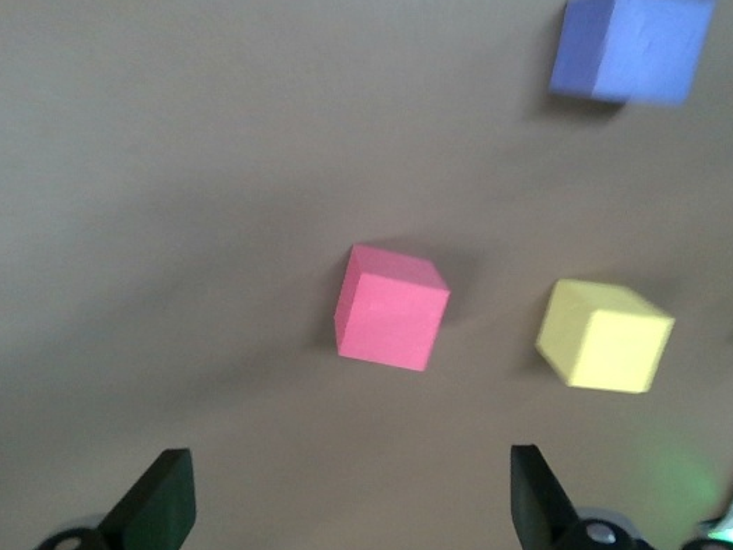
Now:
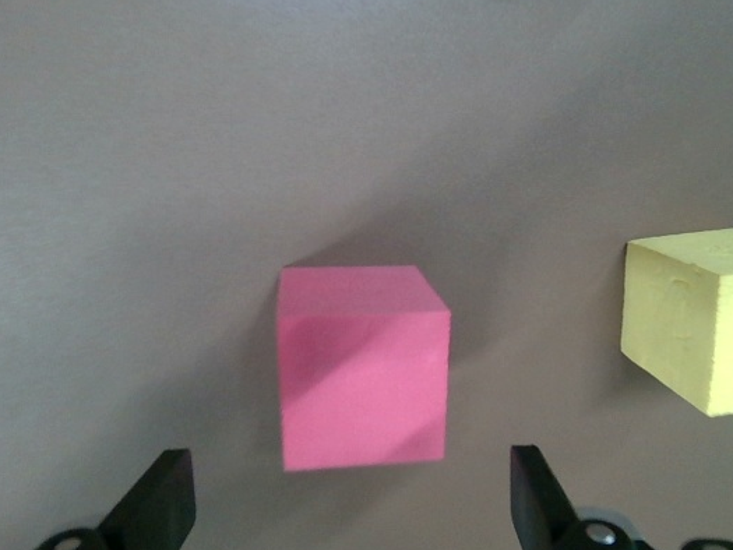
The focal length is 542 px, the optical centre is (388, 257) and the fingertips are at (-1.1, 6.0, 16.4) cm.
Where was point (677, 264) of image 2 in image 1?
[579, 298]
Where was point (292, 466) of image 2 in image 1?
[343, 354]
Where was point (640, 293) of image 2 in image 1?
[555, 311]
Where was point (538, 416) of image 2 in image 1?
[479, 369]
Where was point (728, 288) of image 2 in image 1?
[597, 317]
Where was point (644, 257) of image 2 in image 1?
[564, 290]
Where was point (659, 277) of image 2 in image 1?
[568, 303]
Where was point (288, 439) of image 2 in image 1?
[345, 338]
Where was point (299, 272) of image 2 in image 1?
[364, 249]
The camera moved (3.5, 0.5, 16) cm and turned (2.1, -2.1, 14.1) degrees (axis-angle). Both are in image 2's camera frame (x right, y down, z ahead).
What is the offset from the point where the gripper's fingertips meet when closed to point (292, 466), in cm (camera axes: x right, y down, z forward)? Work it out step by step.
Same point in image 1: (343, 354)
Lens distortion: small
With the camera's turn undone = (343, 354) rotated by (-2.1, 2.1, -14.1) degrees = (390, 380)
Parallax in x = 390 - 292 = 98 px
Pixels from centre = 390 - 388 = 2 px
Depth = (focal length · move right - pixels from centre · move ahead) / parallax = (542 · 3.5 - 2 · 16) / 98 = (1897 - 32) / 98 = 1865 / 98 = 19.0 cm
Right of the camera = (x - centre x) · depth / focal length = (292 - 388) · 19.0 / 542 = -3.4 cm
Down from the camera = (y - centre y) · depth / focal length = (466 - 257) · 19.0 / 542 = 7.3 cm
From the fingertips = (right, down, depth) - fingertips = (-3.4, 7.3, 19.0) - (-1.1, 6.0, 16.4) = (-2.3, 1.3, 2.6) cm
Between the fingers? no
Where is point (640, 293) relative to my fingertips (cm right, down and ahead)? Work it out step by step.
Same point in image 1: (555, 311)
Lens distortion: small
With the camera's turn undone = (555, 311) rotated by (-2.1, 2.1, -14.1) degrees = (588, 286)
Parallax in x = 588 - 640 = -52 px
Pixels from centre = 588 - 388 = 200 px
Depth = (focal length · move right - pixels from centre · move ahead) / parallax = (542 · 3.5 - 200 · 16) / (-52) = (1897 - 3200) / (-52) = -1303 / (-52) = 25.1 cm
Right of the camera = (x - centre x) · depth / focal length = (640 - 388) · 25.1 / 542 = 11.7 cm
Down from the camera = (y - centre y) · depth / focal length = (293 - 257) · 25.1 / 542 = 1.7 cm
From the fingertips = (right, down, depth) - fingertips = (11.7, 1.7, 25.1) - (-1.1, 6.0, 16.4) = (12.8, -4.3, 8.7) cm
Between the fingers? no
